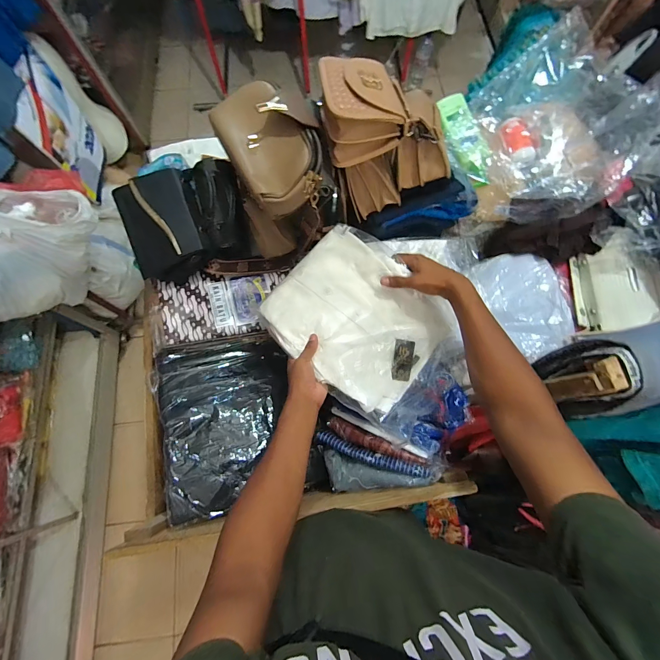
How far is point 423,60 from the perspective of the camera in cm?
182.4

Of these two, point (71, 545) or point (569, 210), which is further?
point (71, 545)

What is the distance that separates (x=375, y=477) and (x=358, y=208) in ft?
1.713

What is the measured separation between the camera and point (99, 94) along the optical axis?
59.62 inches

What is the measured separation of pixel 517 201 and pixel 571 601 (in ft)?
2.195

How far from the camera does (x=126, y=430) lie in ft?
4.551

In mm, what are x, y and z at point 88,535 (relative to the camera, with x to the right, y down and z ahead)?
(-853, 725, 1129)

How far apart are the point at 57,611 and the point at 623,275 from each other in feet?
5.927

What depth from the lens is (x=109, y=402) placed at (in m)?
1.336

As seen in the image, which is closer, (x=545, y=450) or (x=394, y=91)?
(x=545, y=450)

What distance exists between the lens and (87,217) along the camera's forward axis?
87.6cm

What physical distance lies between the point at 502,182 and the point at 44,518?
1.685m

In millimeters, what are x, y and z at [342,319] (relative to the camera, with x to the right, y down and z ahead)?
(23, -19, 602)

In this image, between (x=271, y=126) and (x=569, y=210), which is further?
(x=569, y=210)

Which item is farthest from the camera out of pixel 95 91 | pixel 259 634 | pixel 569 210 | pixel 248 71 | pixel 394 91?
pixel 248 71

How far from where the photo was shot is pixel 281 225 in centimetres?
63.3

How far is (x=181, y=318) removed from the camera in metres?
0.675

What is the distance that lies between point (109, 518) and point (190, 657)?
51.49 inches

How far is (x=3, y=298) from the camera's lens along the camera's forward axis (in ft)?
2.729

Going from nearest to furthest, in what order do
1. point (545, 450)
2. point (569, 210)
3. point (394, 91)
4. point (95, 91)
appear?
point (545, 450), point (394, 91), point (569, 210), point (95, 91)

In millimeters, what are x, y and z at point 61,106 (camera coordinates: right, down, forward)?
(-982, -816, 1170)

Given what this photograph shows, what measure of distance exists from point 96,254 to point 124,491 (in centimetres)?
96.8

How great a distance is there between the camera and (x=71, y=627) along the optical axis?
1.030 metres
